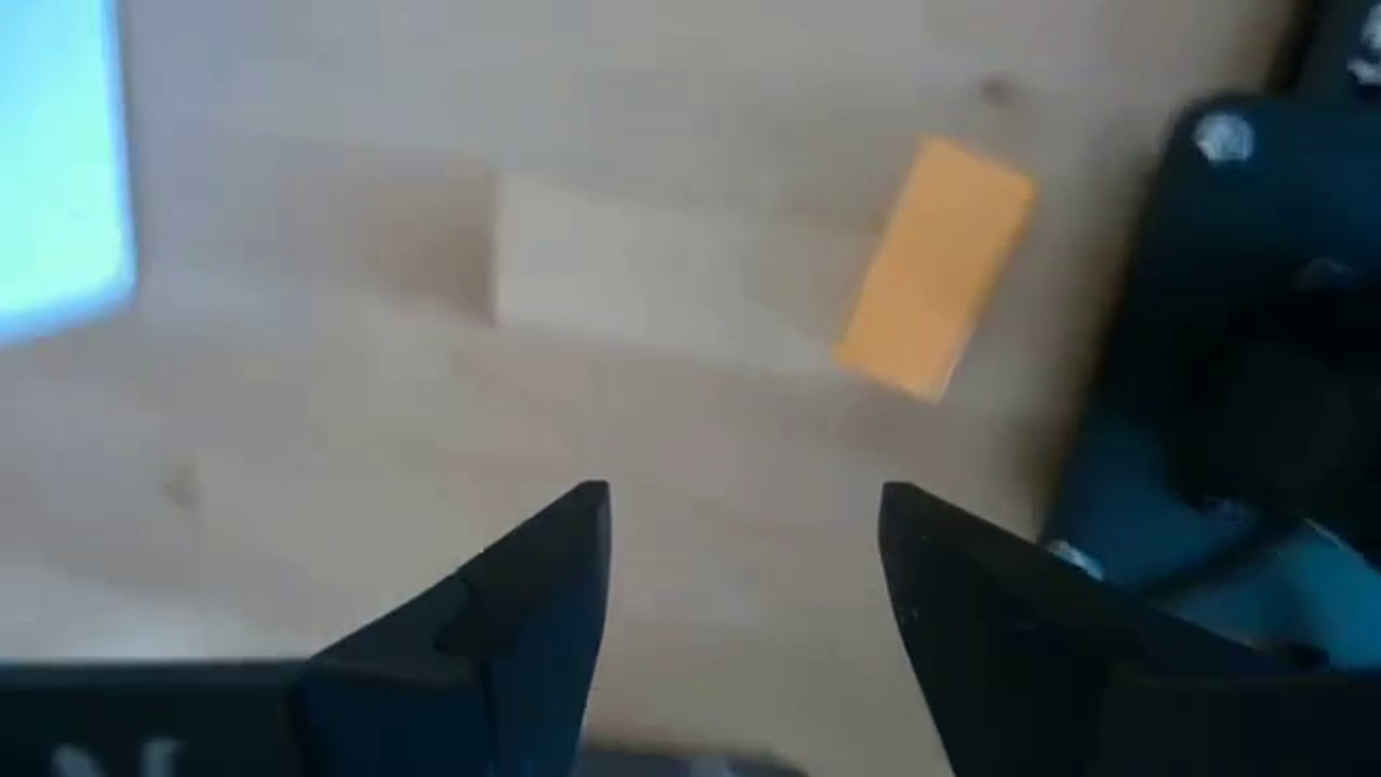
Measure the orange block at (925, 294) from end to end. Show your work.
Actual size ≈ 6.3 cm
Endpoints: (888, 383), (983, 161)
Apparent size = √((983 - 888)² + (383 - 161)²) = 241 px
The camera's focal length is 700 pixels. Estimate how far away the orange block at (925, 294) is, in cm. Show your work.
Distance from the camera = focal length × actual size / apparent size = 700 × 6.3 / 241 = 18.3 cm
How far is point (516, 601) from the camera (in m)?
0.064
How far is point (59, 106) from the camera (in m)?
0.215
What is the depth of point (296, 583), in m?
0.279
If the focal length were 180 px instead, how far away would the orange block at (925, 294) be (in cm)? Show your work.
Distance from the camera = focal length × actual size / apparent size = 180 × 6.3 / 241 = 4.7 cm
